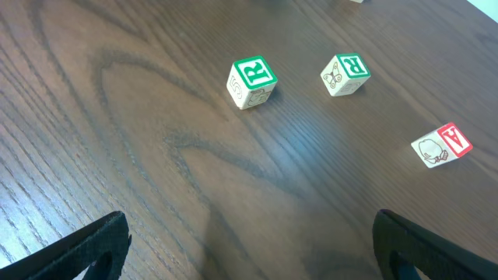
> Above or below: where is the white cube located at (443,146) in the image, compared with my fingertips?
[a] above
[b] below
[a]
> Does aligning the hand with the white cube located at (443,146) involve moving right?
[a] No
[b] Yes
[b]
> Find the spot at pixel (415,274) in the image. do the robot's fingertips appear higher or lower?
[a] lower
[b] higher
[b]
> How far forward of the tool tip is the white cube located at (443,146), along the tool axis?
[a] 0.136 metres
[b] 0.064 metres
[a]
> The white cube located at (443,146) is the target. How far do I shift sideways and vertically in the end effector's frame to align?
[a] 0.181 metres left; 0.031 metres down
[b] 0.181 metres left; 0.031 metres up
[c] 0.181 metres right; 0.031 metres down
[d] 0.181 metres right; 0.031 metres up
[c]
